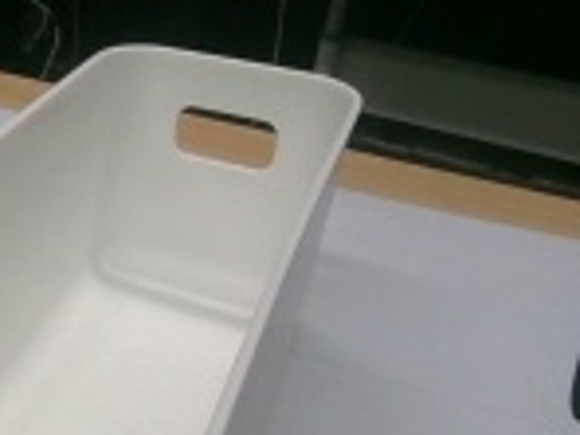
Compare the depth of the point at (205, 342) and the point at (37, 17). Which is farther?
My answer is the point at (37, 17).
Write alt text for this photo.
A close view of an empty white bin with a handle hole, resting on a pale surface in front of a dark background.
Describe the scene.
An empty white bin with rounded corners and a handle cutout sits on a pale surface with a wood-coloured edge. Behind the surface is a dark background. A small part of a dark object shows at the right edge of the photo.
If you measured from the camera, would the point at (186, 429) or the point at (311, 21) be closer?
The point at (186, 429) sits closer.
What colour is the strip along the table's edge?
The strip along the table's edge is a light wood brown.
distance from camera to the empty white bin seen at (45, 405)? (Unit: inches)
The empty white bin seen at (45, 405) sits about 11.0 inches away.
